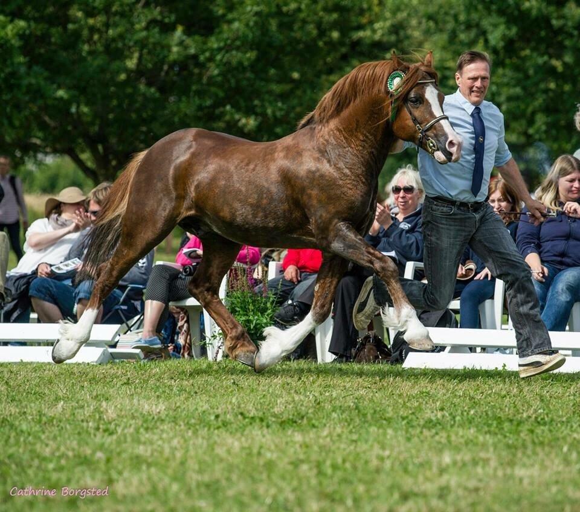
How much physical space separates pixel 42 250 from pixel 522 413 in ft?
34.6

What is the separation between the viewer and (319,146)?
13.2 meters

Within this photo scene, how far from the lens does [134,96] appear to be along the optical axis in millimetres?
42875

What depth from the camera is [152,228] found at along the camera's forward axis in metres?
14.2

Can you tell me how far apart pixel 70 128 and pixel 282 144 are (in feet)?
104

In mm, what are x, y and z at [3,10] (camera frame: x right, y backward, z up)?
(-6212, -39406, 5333)

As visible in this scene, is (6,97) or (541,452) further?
(6,97)

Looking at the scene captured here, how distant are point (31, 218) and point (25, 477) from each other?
59.0 metres

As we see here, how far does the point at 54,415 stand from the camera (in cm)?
1062

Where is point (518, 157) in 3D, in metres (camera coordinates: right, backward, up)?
(8.87, -70.37, 3.81)

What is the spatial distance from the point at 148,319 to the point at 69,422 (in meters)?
7.74

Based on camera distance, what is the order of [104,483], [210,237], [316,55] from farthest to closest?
[316,55]
[210,237]
[104,483]

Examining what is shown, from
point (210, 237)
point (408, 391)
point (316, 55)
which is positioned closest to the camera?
point (408, 391)

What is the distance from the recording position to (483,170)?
12.5 m

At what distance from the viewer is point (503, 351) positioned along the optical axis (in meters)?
18.0

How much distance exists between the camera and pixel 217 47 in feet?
139

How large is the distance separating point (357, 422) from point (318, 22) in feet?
133

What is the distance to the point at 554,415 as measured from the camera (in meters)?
10.5

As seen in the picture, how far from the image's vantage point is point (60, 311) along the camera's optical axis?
19.3 m

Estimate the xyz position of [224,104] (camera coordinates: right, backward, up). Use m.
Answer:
(-1.60, -44.19, 3.70)

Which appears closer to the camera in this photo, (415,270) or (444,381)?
(444,381)

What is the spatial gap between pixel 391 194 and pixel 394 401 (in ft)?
29.2

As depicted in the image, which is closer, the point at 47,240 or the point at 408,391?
the point at 408,391
